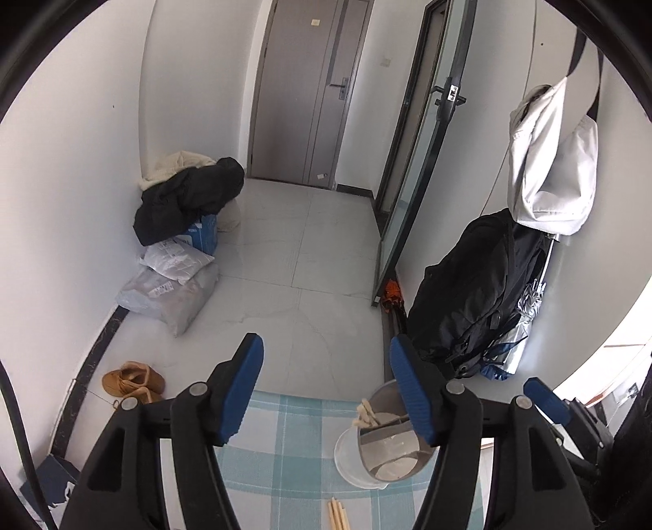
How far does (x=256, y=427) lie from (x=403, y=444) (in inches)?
8.61

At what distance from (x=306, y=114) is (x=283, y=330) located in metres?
1.866

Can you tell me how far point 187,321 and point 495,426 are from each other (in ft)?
3.333

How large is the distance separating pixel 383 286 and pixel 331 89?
176.3 cm

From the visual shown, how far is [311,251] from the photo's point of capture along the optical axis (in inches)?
57.72

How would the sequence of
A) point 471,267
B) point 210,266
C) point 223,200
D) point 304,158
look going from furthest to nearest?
1. point 304,158
2. point 210,266
3. point 223,200
4. point 471,267

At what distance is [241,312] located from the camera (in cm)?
102.7

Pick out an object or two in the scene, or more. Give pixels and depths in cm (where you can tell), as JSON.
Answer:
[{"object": "glass door", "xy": [412, 171]}, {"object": "grey-and-white utensil holder", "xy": [367, 461], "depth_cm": 23.2}, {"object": "white bag", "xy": [550, 171]}, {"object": "black backpack", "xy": [473, 290], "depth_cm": 41.9}, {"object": "blue-checked tablecloth", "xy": [285, 432], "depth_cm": 33.4}]

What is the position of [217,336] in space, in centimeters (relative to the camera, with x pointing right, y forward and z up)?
(-42.5, 90.7, -22.8)

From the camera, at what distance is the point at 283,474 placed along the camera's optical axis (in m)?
0.279

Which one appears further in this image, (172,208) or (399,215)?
(399,215)

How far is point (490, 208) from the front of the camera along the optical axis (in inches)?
23.22

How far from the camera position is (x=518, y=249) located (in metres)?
0.363

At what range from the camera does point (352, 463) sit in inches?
9.39

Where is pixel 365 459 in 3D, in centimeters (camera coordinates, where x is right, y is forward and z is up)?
(4.7, 23.5, -21.1)

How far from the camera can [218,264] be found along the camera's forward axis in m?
1.225

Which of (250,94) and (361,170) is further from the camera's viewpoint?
(361,170)

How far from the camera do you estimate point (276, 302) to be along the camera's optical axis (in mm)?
1113
